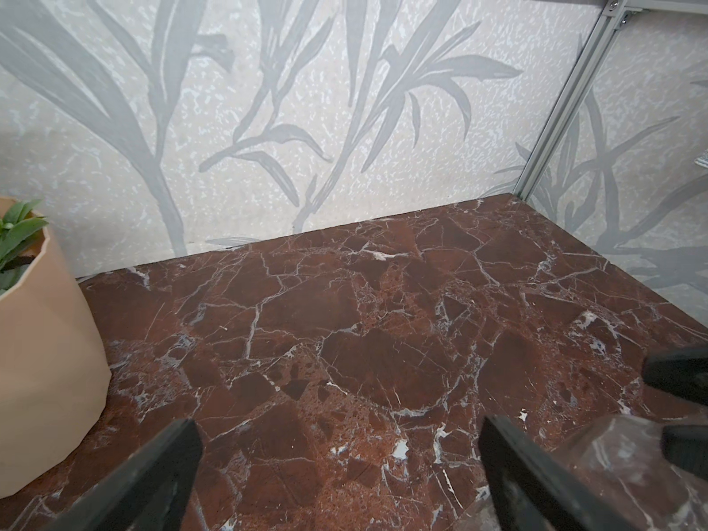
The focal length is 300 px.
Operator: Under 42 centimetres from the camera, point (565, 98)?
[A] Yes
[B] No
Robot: [B]
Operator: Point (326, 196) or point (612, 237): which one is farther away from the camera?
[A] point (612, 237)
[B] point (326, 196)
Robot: [A]
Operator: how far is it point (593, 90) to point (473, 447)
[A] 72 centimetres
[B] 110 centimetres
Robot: [A]
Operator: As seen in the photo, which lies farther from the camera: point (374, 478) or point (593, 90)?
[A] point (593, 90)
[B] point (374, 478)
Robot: [A]
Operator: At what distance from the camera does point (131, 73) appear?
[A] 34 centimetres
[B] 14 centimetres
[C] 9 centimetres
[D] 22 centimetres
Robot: [A]
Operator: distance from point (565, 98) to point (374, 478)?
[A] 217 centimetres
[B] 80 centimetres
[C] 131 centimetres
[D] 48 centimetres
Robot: [B]
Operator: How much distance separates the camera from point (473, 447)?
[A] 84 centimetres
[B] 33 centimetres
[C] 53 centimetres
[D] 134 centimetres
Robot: [B]
